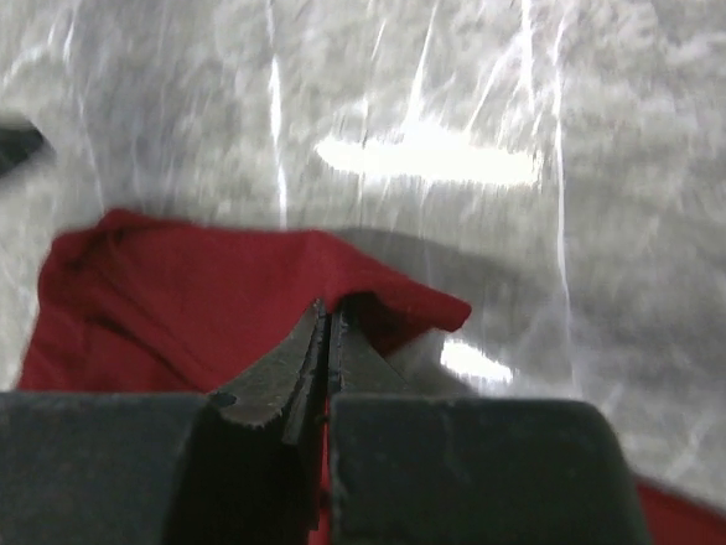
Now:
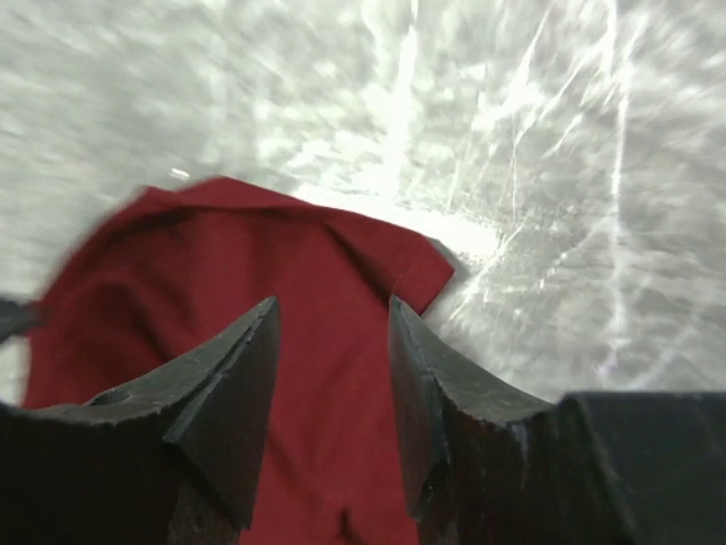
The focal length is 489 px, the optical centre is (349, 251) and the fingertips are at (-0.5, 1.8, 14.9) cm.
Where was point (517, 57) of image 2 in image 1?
[405, 81]
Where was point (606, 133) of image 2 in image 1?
[540, 179]
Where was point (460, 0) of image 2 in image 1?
[322, 6]
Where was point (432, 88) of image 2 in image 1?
[310, 136]
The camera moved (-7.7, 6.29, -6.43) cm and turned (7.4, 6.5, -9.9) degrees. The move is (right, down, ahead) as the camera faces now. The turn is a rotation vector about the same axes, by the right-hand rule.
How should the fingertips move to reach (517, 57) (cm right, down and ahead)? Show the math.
Match in image 1: (405, 81)
Lens distortion: small
With the camera's turn undone = (405, 81) rotated by (-7.4, -6.5, 9.9) degrees = (370, 157)
Parallax in x = 370 - 517 = -147 px
Pixels from centre = 370 - 349 = 21 px
Depth = (focal length · move right - pixels from centre · move ahead) / parallax = (489 · (-7.7) - 21 · (-6.43)) / (-147) = (-3765.3 - (-135.03)) / (-147) = -3630.27 / (-147) = 24.7 cm
Right of the camera = (x - centre x) · depth / focal length = (517 - 349) · 24.7 / 489 = 8.5 cm
Down from the camera = (y - centre y) · depth / focal length = (57 - 251) · 24.7 / 489 = -9.8 cm
Offset = (right, down, depth) - fingertips = (8.5, -9.8, 24.7) - (-0.5, 1.8, 14.9) = (9.0, -11.6, 9.8) cm
Would closing now pinch that exact spot? no
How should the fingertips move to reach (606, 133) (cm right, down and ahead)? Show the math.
Match in image 1: (540, 179)
Lens distortion: small
With the camera's turn undone = (540, 179) rotated by (-7.4, -6.5, 9.9) degrees = (481, 272)
Parallax in y = 272 - 133 = 139 px
Pixels from centre = 272 - 251 = 21 px
Depth = (focal length · move down - pixels from centre · move ahead) / parallax = (489 · 6.29 - 21 · (-6.43)) / 139 = (3075.81 - (-135.03)) / 139 = 3210.84 / 139 = 23.1 cm
Right of the camera = (x - centre x) · depth / focal length = (606 - 349) · 23.1 / 489 = 12.1 cm
Down from the camera = (y - centre y) · depth / focal length = (133 - 251) · 23.1 / 489 = -5.6 cm
Offset = (right, down, depth) - fingertips = (12.1, -5.6, 23.1) - (-0.5, 1.8, 14.9) = (12.6, -7.4, 8.2) cm
Would closing now pinch that exact spot? no
